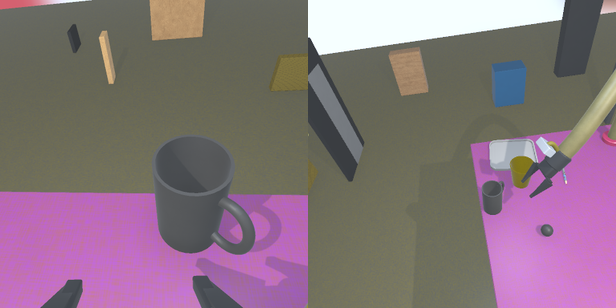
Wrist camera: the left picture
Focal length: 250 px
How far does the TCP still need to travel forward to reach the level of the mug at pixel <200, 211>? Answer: ~7.3 centimetres
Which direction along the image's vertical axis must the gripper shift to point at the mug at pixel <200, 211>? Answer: up
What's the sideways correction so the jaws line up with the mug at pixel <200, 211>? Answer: right: 5.4 centimetres
